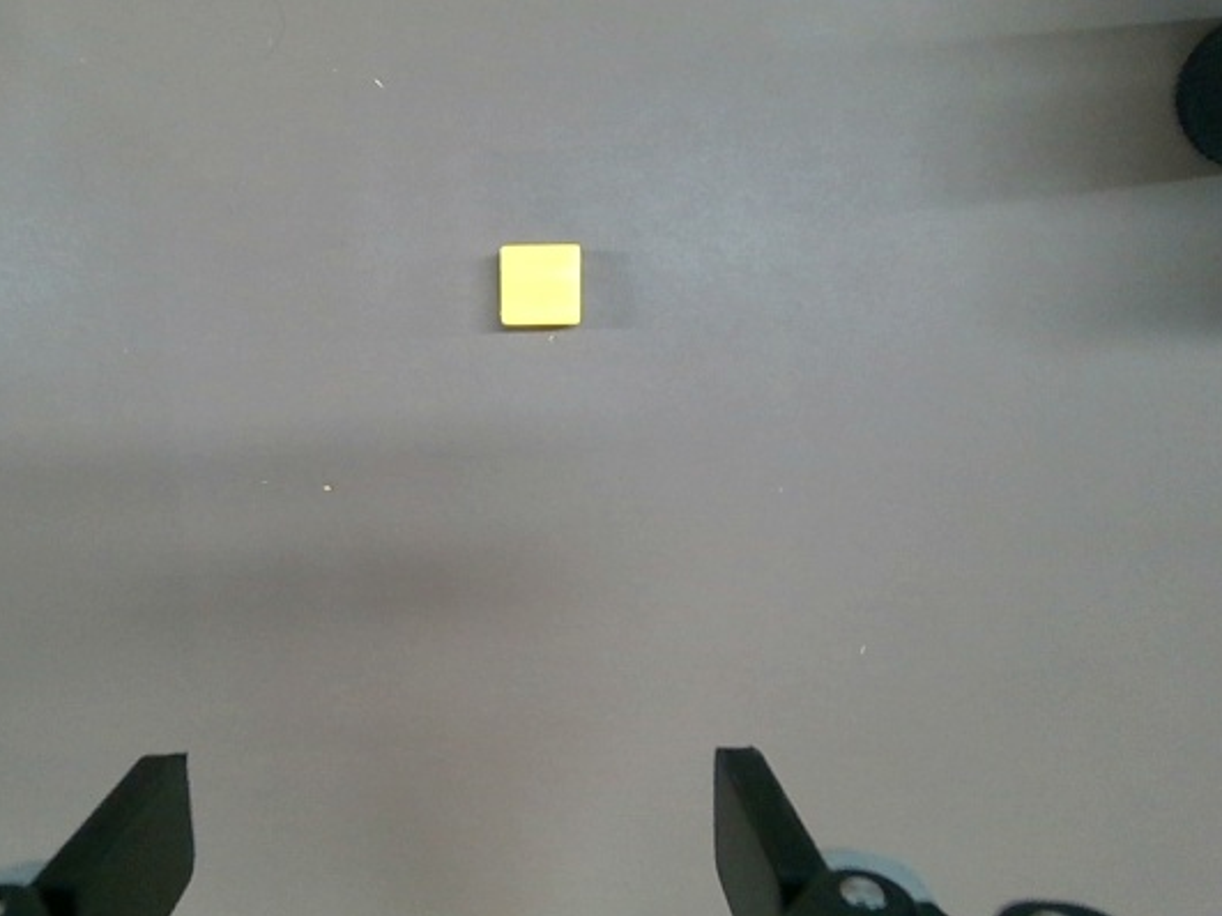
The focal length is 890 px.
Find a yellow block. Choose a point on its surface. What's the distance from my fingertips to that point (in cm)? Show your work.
Where the fingertips would meet: pixel (453, 767), depth ≈ 16.4 cm
Yellow block: pixel (539, 272), depth ≈ 55.0 cm
Forward = object depth - fingertip depth = 55.0 - 16.4 = 38.6 cm
Right of the fingertips ≈ 2.8 cm
Down from the fingertips ≈ -16.5 cm
Distance = √(forward² + right² + down²) = √(38.6² + 2.8² + (-16.5)²) = 42.1 cm
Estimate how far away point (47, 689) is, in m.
0.657
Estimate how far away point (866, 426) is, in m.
0.598
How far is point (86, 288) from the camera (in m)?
0.617
